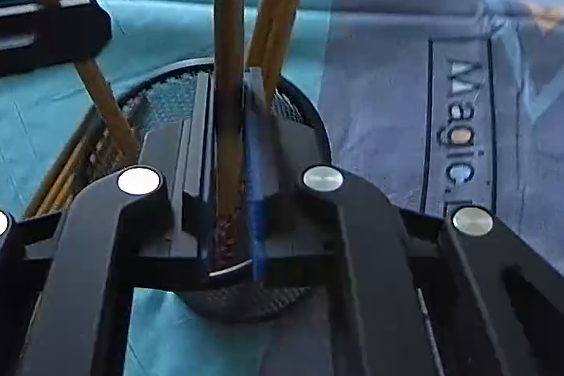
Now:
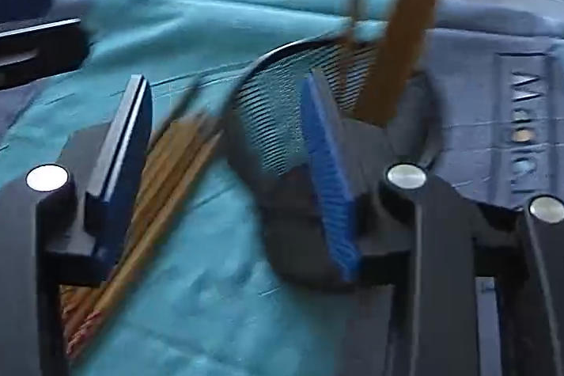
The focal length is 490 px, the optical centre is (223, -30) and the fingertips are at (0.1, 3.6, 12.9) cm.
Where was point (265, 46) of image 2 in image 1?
[176, 47]
